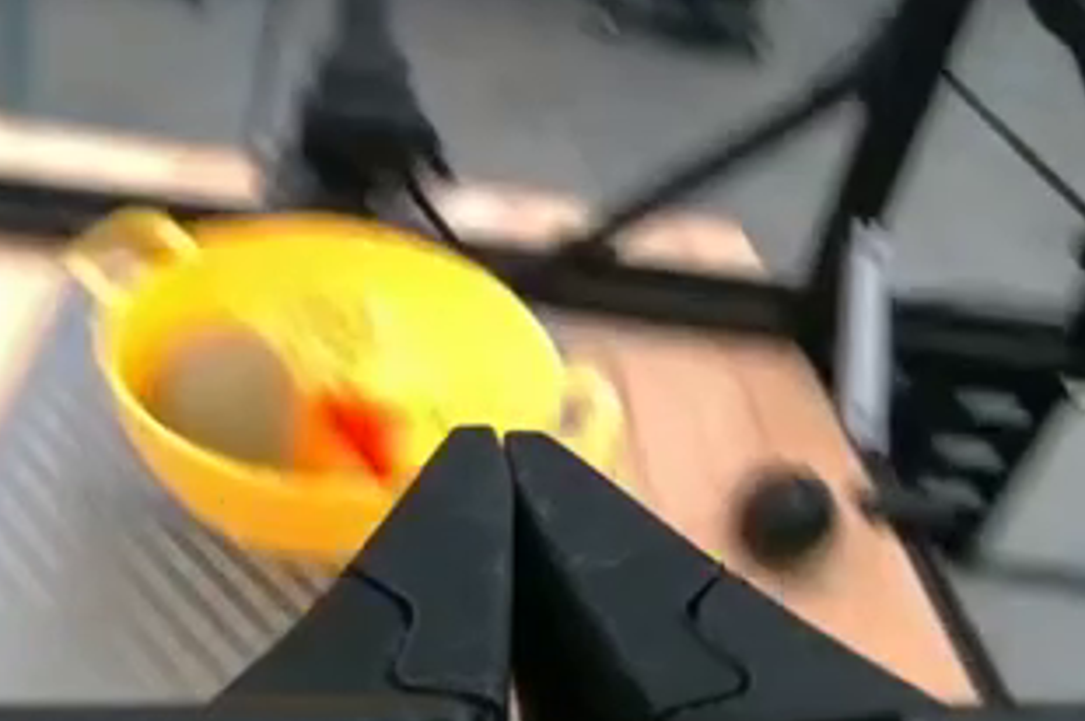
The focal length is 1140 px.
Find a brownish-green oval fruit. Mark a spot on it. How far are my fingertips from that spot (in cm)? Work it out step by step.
Where the fingertips would meet: pixel (506, 492), depth ≈ 11.0 cm
Brownish-green oval fruit: pixel (225, 390), depth ≈ 36.6 cm
Forward = object depth - fingertip depth = 36.6 - 11.0 = 25.6 cm
Right of the fingertips ≈ -6.7 cm
Down from the fingertips ≈ 1.2 cm
Straight-line distance = √(forward² + right² + down²) = √(25.6² + (-6.7)² + 1.2²) = 26.5 cm
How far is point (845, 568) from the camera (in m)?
0.656
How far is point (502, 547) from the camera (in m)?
0.080
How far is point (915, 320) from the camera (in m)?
0.884
